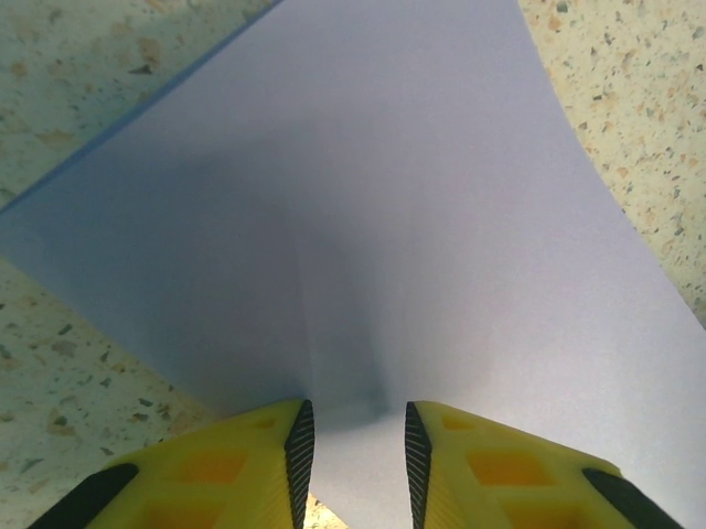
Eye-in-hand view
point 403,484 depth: 10.9 cm
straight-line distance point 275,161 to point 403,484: 8.6 cm
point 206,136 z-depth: 7.2 cm
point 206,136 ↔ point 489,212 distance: 6.1 cm
